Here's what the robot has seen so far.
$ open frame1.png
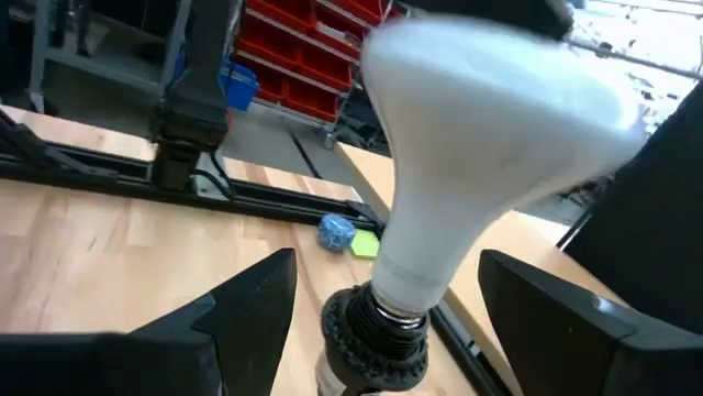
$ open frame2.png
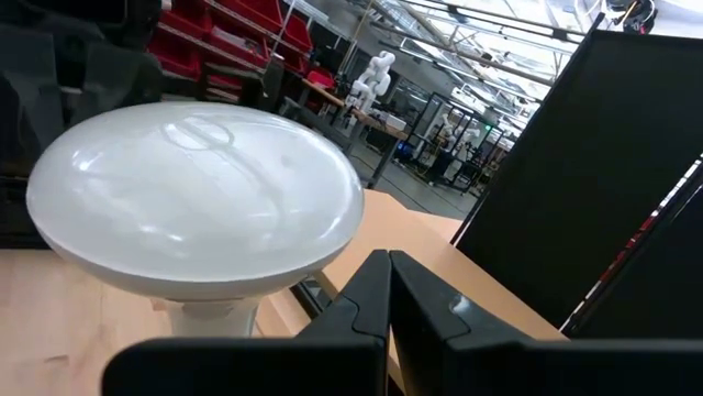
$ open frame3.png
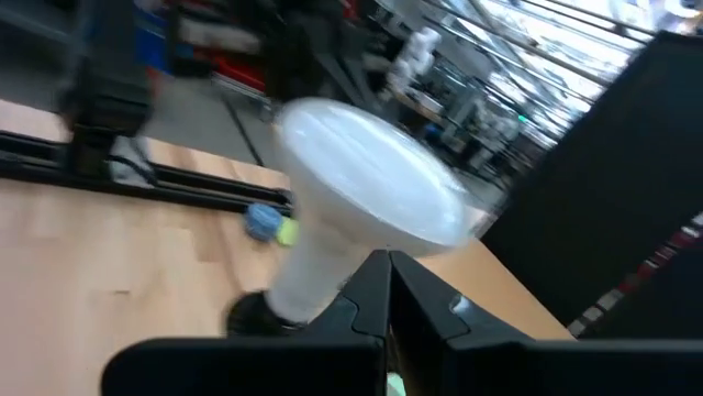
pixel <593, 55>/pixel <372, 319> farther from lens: Pixel <593, 55>.
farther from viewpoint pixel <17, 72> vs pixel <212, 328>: Pixel <17, 72>.
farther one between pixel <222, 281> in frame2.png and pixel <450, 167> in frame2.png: Pixel <450, 167> in frame2.png.
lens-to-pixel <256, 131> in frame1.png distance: 3.0 m.
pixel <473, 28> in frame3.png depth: 5.2 m.
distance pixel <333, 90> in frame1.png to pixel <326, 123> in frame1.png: 0.3 m.
